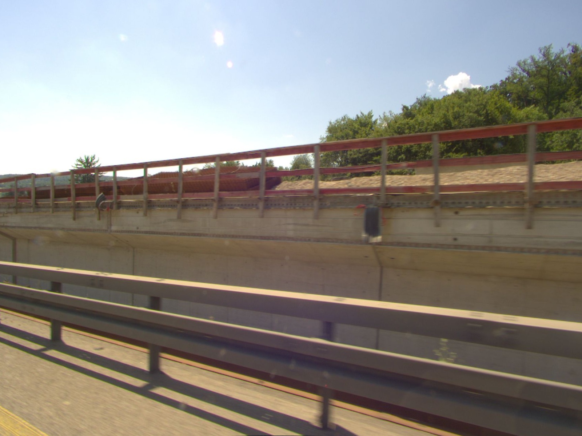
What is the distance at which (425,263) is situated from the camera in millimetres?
8582

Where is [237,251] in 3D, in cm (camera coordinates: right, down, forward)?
(-172, 102, 1130)

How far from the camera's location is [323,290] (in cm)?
1030

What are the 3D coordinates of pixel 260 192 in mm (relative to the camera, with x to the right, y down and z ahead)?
(-832, -671, 9769)

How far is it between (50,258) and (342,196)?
16.1 m

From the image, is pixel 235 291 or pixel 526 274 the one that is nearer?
pixel 526 274

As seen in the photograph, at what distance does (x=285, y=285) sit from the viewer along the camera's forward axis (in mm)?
10903

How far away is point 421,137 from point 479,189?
1.58 meters

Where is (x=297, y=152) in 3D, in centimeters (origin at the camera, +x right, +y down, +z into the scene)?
(17, -163, 937)

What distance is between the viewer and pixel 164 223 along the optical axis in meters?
11.8

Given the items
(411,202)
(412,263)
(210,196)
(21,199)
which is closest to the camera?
(411,202)

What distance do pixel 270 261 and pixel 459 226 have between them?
18.2 feet

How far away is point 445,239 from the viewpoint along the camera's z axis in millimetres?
7788

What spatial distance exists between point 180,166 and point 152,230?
8.20 feet

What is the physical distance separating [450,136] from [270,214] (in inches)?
187

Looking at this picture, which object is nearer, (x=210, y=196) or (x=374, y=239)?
(x=374, y=239)

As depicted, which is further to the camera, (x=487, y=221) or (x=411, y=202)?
(x=411, y=202)

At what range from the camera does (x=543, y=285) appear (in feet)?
26.1

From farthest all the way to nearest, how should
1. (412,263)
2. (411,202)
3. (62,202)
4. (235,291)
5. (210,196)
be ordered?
(62,202), (235,291), (210,196), (412,263), (411,202)

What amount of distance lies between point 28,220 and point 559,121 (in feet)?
64.8

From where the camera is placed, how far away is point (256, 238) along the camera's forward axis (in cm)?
1007

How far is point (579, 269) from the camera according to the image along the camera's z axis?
711 cm

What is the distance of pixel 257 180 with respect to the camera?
39.7 feet
